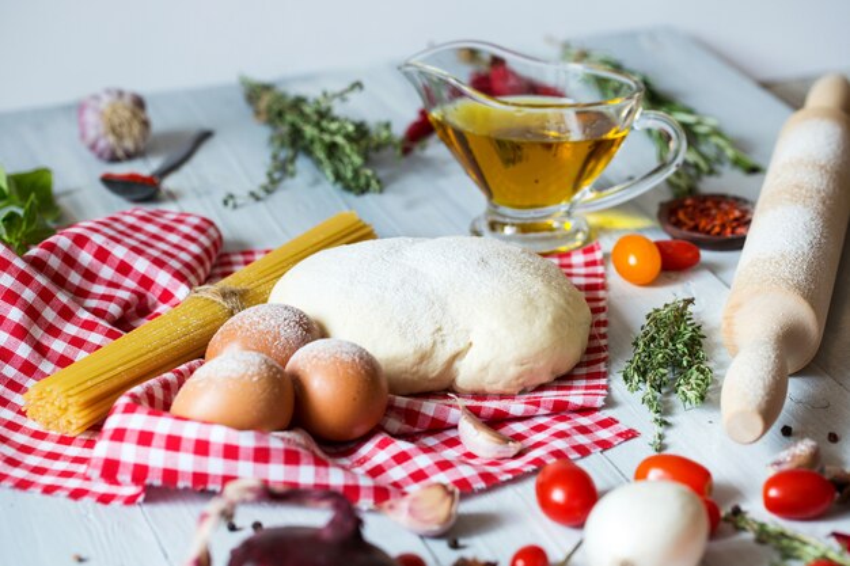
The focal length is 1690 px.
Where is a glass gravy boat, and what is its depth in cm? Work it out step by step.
Position in the image: (535, 136)
Opposite edges: (399, 68), (644, 190)
Size in the image = sqrt((644 - 399)^2 + (190 - 68)^2) = 274 px
Physical size ≈ 15.4 cm
Distance = focal length * physical size / size in the image = 1690 * 15.4 / 274 = 95.0 cm
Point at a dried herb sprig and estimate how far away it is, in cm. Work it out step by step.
Position in the image: (693, 125)
Opposite edges: (565, 42), (754, 173)
Size in the image = sqrt((754 - 565)^2 + (173 - 42)^2) = 230 px
Physical size ≈ 15.0 cm
Distance = focal length * physical size / size in the image = 1690 * 15.0 / 230 = 110.2 cm
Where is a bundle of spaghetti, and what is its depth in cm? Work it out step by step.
Position in the image: (173, 334)
Opposite edges: (31, 418), (357, 217)
Size in the image = sqrt((357 - 31)^2 + (418 - 217)^2) = 383 px
Physical size ≈ 18.6 cm
Distance = focal length * physical size / size in the image = 1690 * 18.6 / 383 = 82.1 cm
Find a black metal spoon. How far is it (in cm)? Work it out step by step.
Position in the image: (155, 178)
Opposite edges: (116, 193), (212, 133)
Size in the image = sqrt((212 - 116)^2 + (193 - 133)^2) = 113 px
Physical size ≈ 6.9 cm
Distance = focal length * physical size / size in the image = 1690 * 6.9 / 113 = 103.2 cm
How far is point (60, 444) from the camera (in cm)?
78.9
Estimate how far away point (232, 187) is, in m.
1.059
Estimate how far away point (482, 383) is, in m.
0.816
